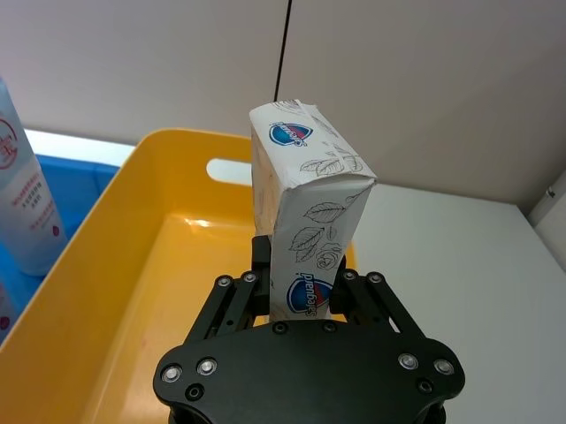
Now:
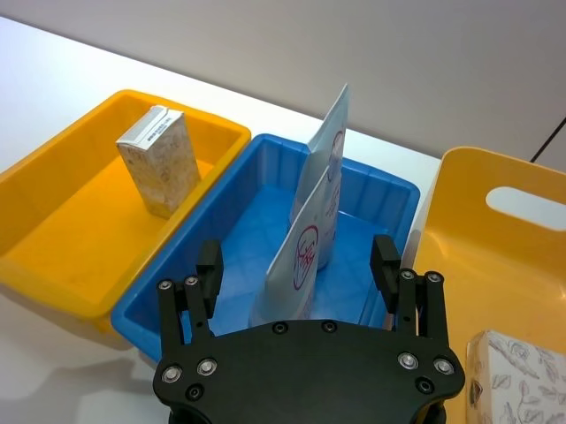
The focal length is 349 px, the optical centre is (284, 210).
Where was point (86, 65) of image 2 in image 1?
out of view
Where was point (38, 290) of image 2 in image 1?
out of view
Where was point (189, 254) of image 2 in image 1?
out of view
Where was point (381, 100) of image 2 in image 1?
[129, 109]
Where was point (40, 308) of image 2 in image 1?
out of view
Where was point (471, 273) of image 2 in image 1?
[218, 241]
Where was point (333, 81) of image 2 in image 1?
[78, 97]
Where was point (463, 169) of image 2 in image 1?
[177, 149]
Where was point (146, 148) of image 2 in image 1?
out of view
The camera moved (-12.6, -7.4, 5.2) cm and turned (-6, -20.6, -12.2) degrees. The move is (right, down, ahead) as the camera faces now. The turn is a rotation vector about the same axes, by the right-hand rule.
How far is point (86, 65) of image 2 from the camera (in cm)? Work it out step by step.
Same point in image 1: out of view, so can't triangulate
Depth ~ 55.0 cm
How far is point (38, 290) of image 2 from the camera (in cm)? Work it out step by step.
Same point in image 1: out of view, so can't triangulate
Depth ~ 24.8 cm
